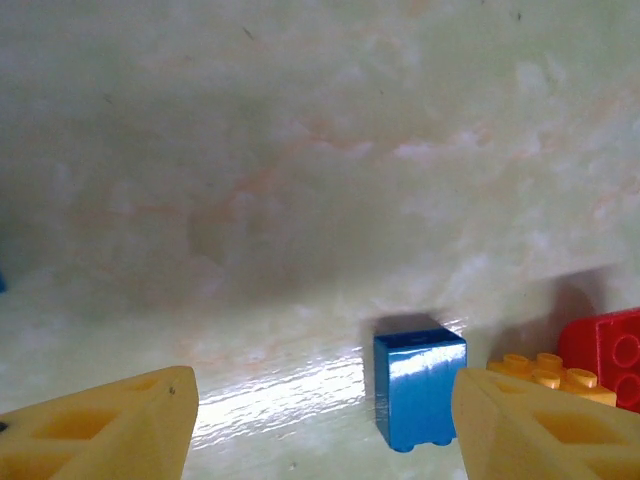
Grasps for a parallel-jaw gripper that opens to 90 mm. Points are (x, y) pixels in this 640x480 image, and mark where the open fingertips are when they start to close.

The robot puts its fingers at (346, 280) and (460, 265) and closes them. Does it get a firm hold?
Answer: No

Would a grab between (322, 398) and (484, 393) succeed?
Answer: Yes

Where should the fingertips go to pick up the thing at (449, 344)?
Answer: [[349, 393], [459, 379]]

